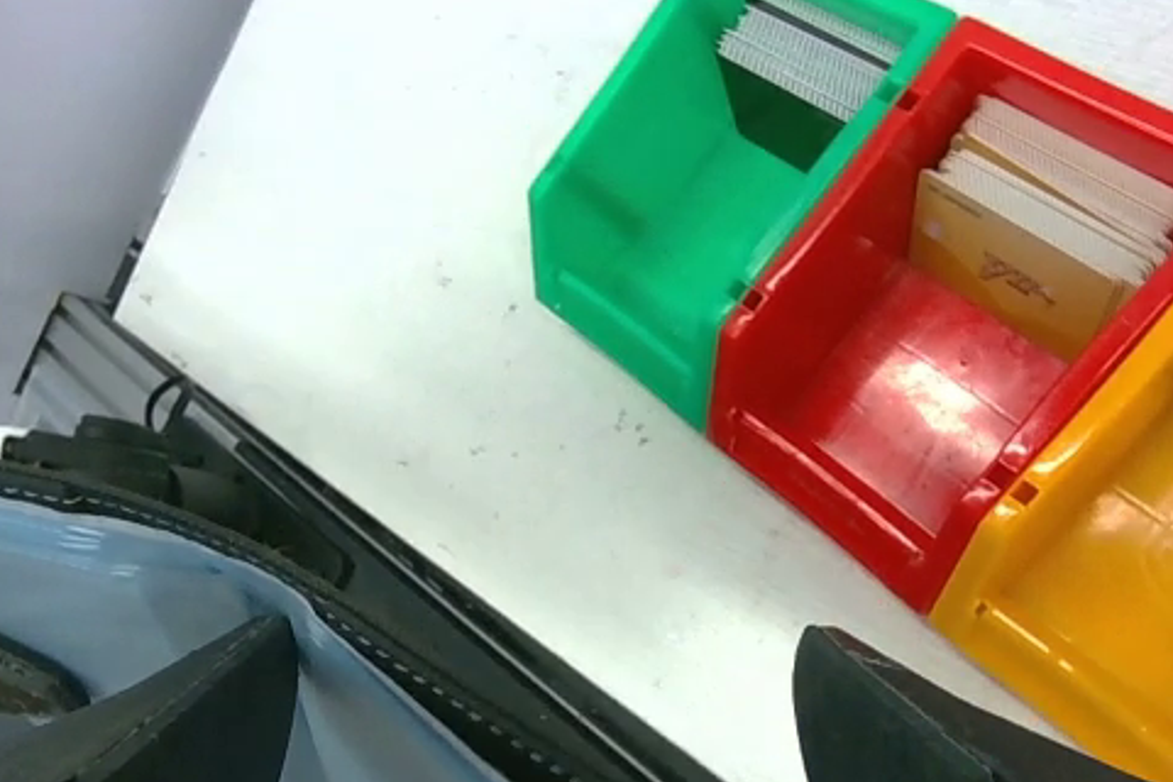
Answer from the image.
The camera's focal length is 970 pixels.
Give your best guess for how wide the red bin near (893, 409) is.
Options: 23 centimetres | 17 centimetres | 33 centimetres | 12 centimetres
12 centimetres
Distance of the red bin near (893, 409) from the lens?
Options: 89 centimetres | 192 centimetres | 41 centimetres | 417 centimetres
41 centimetres
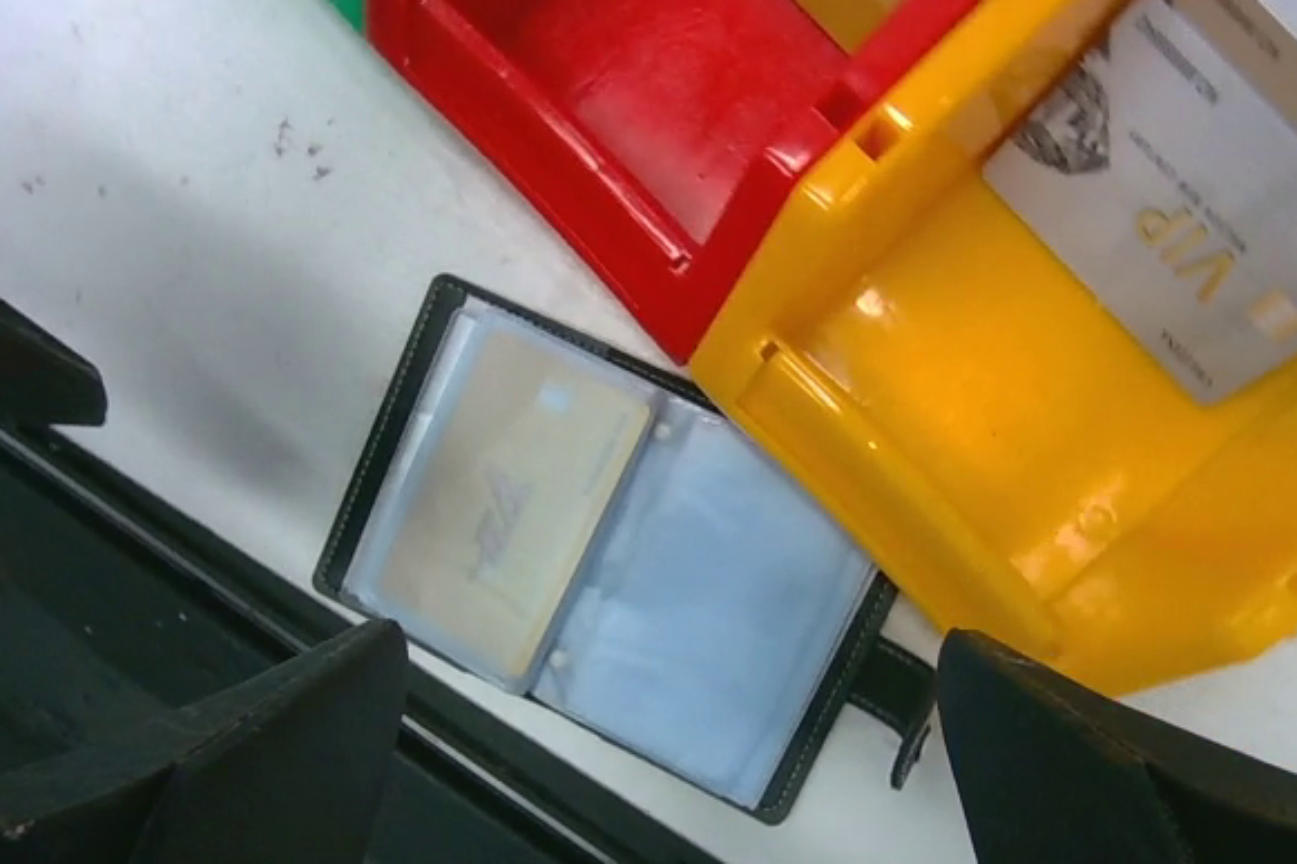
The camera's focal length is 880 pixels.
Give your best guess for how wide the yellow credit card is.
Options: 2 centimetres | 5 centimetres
5 centimetres
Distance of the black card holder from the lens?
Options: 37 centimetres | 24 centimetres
24 centimetres
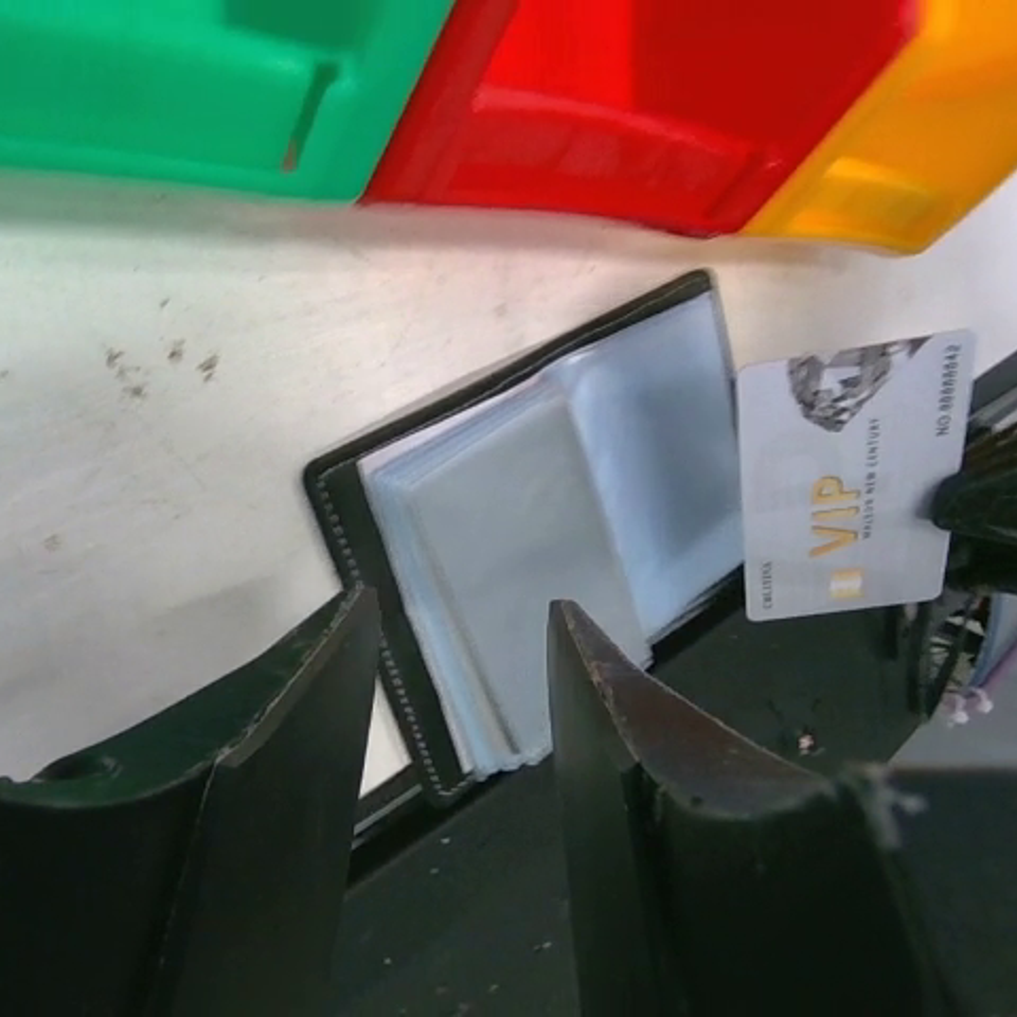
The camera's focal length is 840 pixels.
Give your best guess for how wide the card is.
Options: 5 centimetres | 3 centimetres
5 centimetres
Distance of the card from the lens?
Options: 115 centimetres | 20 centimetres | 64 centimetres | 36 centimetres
20 centimetres
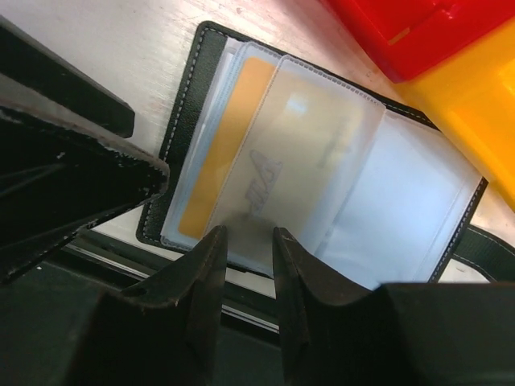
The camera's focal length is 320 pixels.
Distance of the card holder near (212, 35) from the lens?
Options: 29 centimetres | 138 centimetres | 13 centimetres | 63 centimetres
13 centimetres
